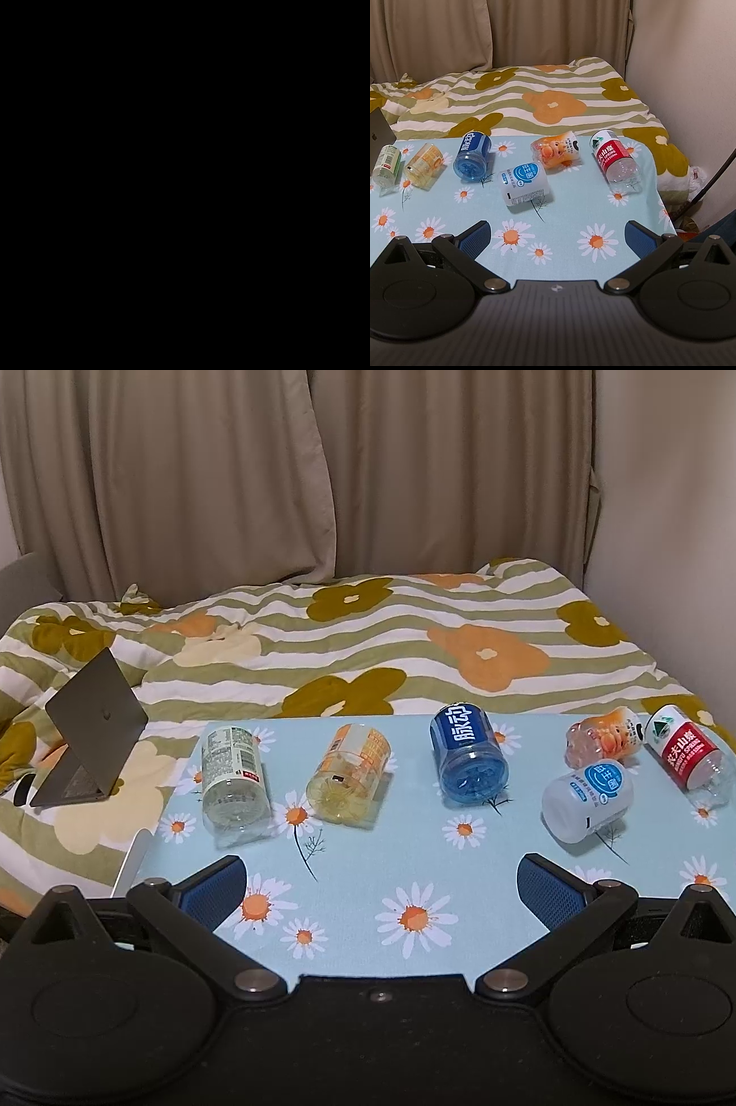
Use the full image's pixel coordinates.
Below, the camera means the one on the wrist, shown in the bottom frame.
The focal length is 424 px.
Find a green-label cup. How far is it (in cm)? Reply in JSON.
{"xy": [233, 775], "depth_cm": 35.8}
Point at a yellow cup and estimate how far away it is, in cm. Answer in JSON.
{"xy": [349, 773], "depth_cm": 36.3}
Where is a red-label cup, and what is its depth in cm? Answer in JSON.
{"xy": [688, 755], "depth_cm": 37.5}
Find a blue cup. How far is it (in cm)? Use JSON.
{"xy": [468, 748], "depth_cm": 37.5}
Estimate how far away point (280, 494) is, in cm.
116.1
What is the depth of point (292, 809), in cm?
40.8
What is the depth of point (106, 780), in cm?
66.5
